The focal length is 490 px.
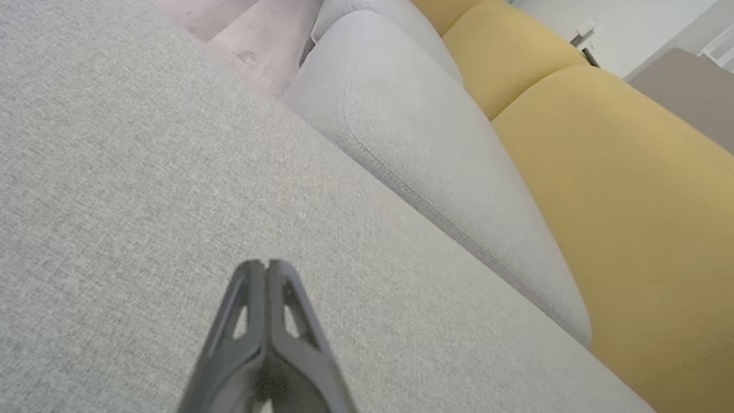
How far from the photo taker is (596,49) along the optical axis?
2.170 metres

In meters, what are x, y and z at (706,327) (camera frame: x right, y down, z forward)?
(0.486, 0.178, 0.793)

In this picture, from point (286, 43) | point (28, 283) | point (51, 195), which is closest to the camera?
point (28, 283)

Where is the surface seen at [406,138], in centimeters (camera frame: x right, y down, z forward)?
(5.1, -9.4, 71.0)

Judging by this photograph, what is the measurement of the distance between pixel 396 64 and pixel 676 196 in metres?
0.560

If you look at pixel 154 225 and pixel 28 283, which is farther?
pixel 154 225

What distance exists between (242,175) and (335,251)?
7.0cm

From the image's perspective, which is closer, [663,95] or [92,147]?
[92,147]

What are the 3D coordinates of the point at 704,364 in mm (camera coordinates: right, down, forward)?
(478, 229, 780)

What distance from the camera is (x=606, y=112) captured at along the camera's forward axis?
1.324 m

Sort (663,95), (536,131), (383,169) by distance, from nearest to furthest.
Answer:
(383,169) → (536,131) → (663,95)

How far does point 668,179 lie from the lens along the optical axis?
1.032 meters

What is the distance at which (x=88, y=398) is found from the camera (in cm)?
13.3

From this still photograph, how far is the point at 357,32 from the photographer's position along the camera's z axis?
46.29 inches

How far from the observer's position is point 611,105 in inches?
52.72

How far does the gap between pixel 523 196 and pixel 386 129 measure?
16.13 inches

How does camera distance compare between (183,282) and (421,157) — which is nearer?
(183,282)

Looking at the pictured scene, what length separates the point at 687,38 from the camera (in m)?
1.831

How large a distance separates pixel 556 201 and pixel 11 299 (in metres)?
1.203

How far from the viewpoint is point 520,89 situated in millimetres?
1762

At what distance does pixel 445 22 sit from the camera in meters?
2.732

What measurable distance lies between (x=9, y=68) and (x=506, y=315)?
0.387 m

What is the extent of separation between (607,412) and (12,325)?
1.501ft
